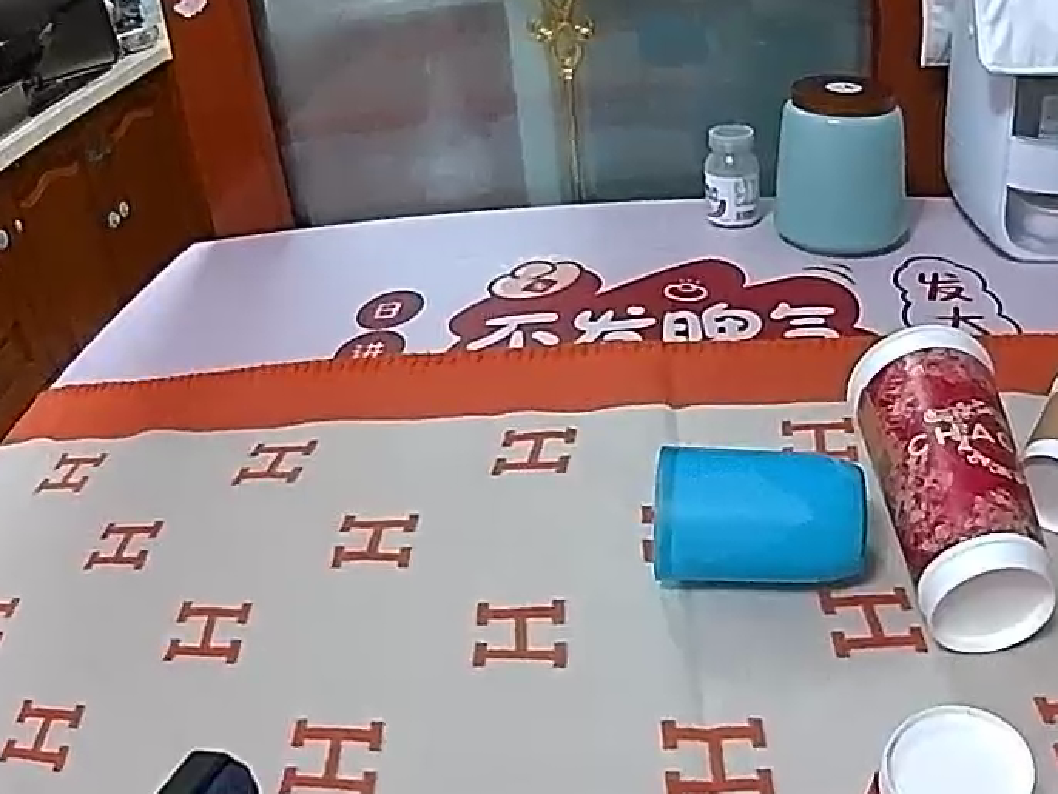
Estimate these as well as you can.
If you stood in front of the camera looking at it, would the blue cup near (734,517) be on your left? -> Yes
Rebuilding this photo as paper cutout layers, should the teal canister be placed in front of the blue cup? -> No
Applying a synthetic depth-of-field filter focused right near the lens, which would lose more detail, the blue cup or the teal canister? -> The teal canister
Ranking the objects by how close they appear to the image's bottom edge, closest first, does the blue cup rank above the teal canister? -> Yes
